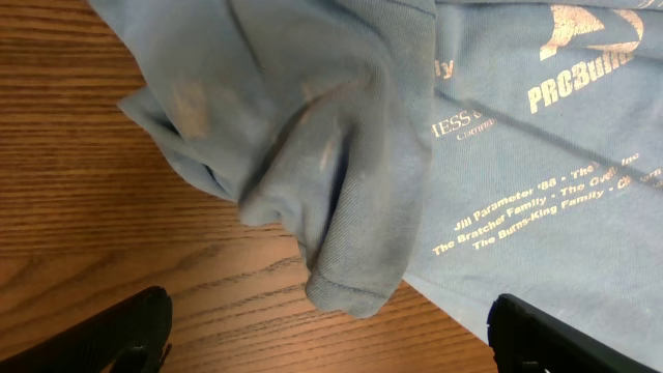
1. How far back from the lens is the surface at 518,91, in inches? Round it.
6in.
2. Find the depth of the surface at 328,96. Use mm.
121mm.
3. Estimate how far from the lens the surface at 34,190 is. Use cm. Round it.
14cm.
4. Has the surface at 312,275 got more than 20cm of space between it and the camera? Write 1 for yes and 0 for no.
0
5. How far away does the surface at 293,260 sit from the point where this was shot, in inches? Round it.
7in.
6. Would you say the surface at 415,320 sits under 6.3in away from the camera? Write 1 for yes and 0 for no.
0
